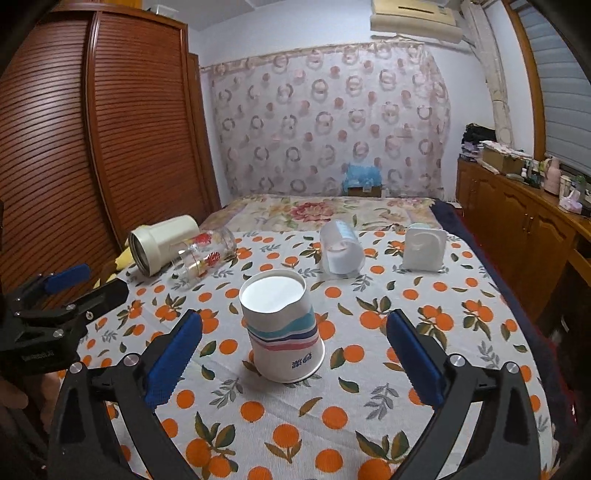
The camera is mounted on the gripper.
**Question:** closest to cam between the paper cup at column 283, row 329 and the cream tumbler at column 163, row 244?
**Answer:** The paper cup

**Question:** Set the gripper width for the paper cup at column 283, row 329: how wide is it in centimeters?
**Answer:** 5.5 cm

**Question:** Give me the depth of the orange-print cloth at column 369, row 425. Measure in centimeters.
**Answer:** 13.4 cm

